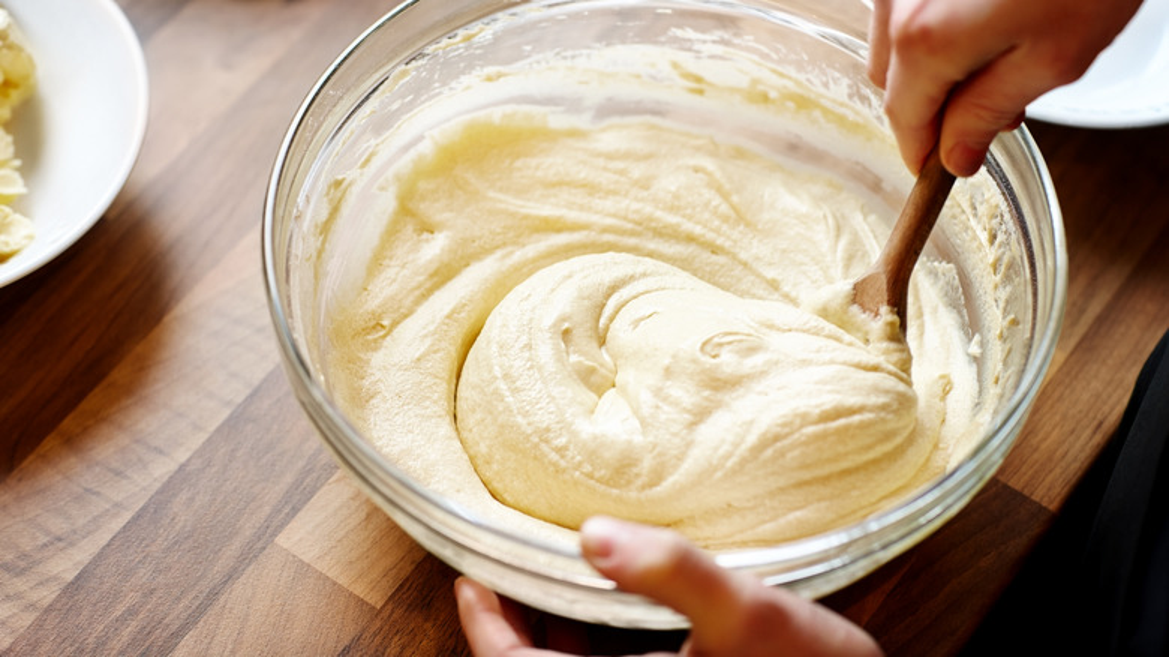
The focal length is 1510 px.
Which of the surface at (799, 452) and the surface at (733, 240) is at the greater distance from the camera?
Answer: surface at (733, 240)
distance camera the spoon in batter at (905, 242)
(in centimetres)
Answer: 48.2
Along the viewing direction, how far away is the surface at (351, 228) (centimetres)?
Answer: 52.5
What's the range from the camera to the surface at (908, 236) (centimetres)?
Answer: 48.0
